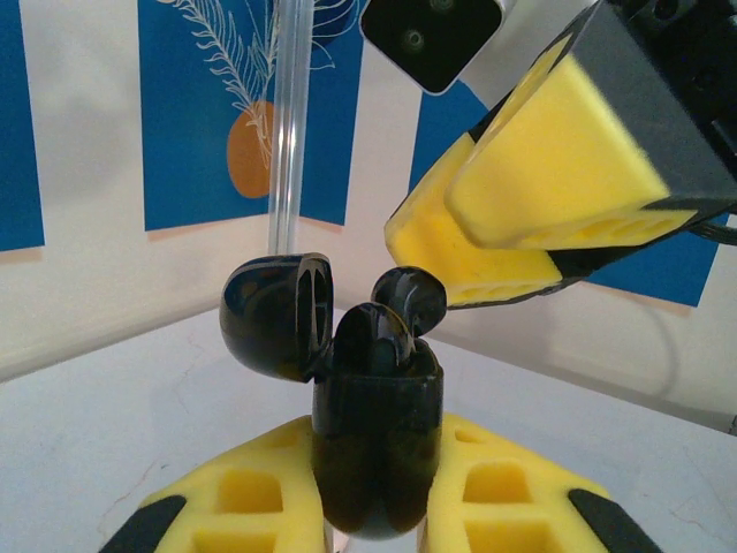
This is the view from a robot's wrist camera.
* **the surface at (582, 46) distance from lens:** 0.094 m.
* **real distance the case at (377, 442) to the surface at (582, 46):** 0.089 m.
* **the surface at (453, 280) to the surface at (281, 493) dist:** 0.072 m.
* **depth of the case at (377, 442):** 0.063 m.
* **farther of the surface at (399, 381) and the surface at (479, 311):** The surface at (479, 311).
* **depth to the surface at (453, 280):** 0.120 m.
* **depth to the surface at (281, 493):** 0.064 m.
* **distance to the surface at (195, 239) minus distance to the surface at (544, 385):** 0.095 m.
